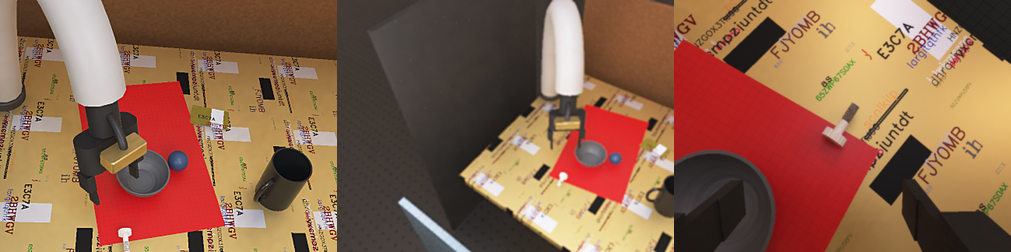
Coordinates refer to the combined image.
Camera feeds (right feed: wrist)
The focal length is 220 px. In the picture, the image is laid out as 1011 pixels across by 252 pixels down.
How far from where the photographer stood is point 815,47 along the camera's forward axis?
246mm

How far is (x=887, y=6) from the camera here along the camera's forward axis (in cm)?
25.8

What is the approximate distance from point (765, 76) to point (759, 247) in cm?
16.5

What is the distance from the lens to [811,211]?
214 millimetres

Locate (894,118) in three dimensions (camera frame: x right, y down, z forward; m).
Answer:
(0.056, -0.008, 0.235)

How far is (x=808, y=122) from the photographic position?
0.228 meters

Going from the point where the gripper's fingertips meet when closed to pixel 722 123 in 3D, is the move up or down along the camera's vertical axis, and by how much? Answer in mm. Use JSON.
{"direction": "up", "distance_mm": 39}

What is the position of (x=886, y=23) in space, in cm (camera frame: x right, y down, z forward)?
(5.2, -11.9, 25.4)

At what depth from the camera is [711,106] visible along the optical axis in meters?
0.227

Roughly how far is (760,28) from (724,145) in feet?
0.445

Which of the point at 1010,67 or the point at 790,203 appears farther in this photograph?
the point at 1010,67

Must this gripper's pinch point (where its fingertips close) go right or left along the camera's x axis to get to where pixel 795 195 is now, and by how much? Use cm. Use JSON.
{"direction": "left", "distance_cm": 3.6}

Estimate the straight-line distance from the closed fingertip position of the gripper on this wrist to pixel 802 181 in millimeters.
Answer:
111

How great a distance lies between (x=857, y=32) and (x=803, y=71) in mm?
77

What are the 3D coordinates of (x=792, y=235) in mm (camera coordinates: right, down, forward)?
(-47, 105, 209)

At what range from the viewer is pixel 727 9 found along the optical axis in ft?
0.818

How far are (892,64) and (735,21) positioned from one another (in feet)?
0.604

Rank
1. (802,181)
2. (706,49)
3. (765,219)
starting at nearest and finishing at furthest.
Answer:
(765,219)
(802,181)
(706,49)

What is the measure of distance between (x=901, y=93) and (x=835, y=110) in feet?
0.245

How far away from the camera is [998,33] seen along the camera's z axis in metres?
0.445

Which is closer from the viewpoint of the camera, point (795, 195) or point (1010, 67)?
point (795, 195)

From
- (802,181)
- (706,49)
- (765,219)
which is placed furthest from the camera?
(706,49)

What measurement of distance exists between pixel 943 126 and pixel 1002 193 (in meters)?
0.091

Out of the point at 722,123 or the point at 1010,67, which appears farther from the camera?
the point at 1010,67

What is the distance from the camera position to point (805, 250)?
0.207m

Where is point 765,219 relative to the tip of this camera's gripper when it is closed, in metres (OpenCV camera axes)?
(-0.059, 0.048, 0.083)

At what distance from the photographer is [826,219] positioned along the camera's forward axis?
8.38 inches
